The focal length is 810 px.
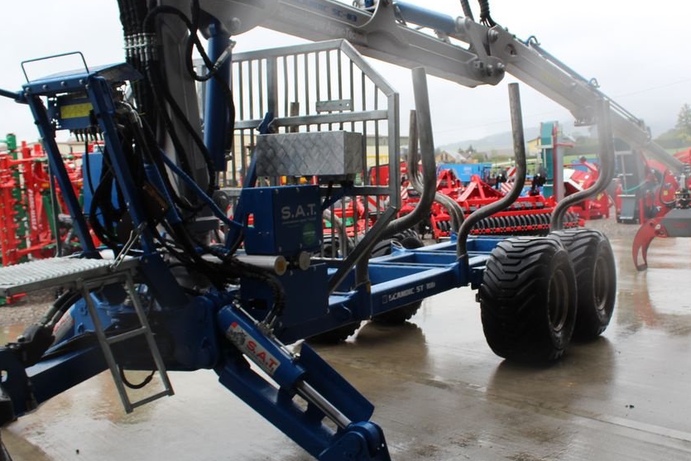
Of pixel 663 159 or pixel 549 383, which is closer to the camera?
pixel 549 383

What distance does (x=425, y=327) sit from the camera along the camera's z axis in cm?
784

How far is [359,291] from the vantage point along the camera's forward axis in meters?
5.15

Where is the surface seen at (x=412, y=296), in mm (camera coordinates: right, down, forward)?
(484, 478, 5826)

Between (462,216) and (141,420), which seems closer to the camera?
(141,420)

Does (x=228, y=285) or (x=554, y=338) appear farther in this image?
(x=554, y=338)

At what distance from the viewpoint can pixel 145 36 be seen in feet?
13.5

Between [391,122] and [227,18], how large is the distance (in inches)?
44.6

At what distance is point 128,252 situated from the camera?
159 inches

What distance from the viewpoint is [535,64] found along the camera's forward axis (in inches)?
311

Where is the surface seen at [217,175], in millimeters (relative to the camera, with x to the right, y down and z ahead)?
(-732, -317, 4708)

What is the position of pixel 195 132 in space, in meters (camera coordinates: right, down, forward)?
(-0.77, -0.51, 4.27)

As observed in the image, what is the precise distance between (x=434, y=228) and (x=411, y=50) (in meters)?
9.41

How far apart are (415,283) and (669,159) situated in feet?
23.0

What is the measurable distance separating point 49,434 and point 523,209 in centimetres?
1173

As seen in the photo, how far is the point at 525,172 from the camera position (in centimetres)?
644

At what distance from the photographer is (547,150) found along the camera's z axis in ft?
57.5

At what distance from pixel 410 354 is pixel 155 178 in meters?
3.49

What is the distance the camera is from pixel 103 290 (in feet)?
13.7

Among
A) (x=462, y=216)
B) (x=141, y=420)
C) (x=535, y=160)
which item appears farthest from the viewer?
(x=535, y=160)

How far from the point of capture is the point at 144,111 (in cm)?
417

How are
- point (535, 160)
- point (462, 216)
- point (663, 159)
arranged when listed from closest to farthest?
point (462, 216)
point (663, 159)
point (535, 160)

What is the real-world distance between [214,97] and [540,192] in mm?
13146
